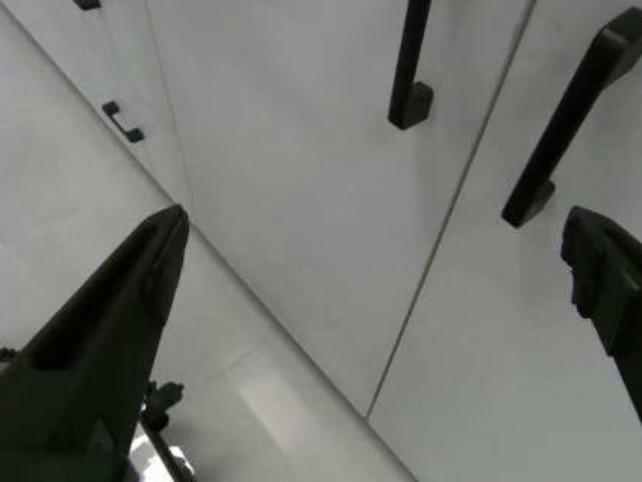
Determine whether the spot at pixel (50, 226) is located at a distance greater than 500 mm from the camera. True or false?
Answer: True
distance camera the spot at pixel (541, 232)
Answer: 22.7 cm
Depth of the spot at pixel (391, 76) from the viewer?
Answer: 25.5 cm
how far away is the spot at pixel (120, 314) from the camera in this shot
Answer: 8.7 cm
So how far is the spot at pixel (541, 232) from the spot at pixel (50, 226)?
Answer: 92.2 cm
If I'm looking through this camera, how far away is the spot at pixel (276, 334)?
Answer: 81.4 cm
